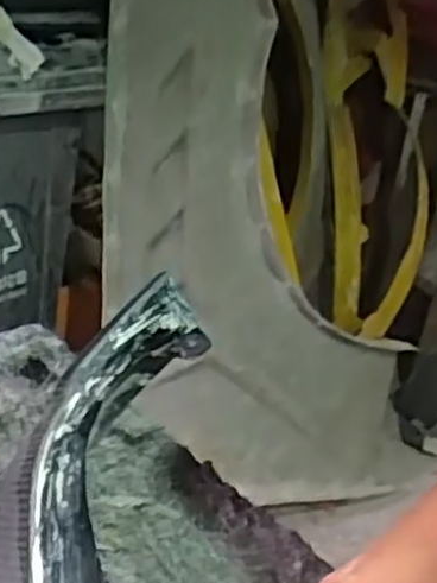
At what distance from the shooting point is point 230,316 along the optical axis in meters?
1.73

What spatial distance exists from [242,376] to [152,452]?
1.08m

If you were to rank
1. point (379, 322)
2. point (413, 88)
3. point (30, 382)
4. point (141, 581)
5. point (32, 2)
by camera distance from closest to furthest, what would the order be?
point (141, 581) < point (30, 382) < point (32, 2) < point (379, 322) < point (413, 88)

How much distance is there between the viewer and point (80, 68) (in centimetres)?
164.0

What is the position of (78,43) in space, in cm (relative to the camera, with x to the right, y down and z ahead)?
(-26.9, -46.4, 168.3)

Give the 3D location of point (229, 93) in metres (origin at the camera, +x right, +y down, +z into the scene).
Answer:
(0.018, -0.374, 1.709)

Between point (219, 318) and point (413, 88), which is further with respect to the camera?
point (413, 88)

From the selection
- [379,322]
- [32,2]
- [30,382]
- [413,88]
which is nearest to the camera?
[30,382]

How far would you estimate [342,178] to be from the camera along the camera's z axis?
7.754ft

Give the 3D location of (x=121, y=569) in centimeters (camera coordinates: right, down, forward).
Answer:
(-6.3, 18.1, 52.7)

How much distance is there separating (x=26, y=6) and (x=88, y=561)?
1.38 metres

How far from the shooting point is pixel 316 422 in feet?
6.12

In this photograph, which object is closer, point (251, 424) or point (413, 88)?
point (251, 424)

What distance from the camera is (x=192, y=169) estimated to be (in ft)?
5.52

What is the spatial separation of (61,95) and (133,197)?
0.22m

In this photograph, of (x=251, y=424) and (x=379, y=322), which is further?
(x=379, y=322)

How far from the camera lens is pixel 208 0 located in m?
1.69

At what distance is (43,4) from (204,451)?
0.92 m

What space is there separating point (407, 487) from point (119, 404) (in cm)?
157.6

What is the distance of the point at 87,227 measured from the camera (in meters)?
2.19

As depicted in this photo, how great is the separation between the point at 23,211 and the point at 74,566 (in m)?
1.31

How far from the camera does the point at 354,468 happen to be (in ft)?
6.30

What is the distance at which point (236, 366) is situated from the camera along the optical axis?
1713mm
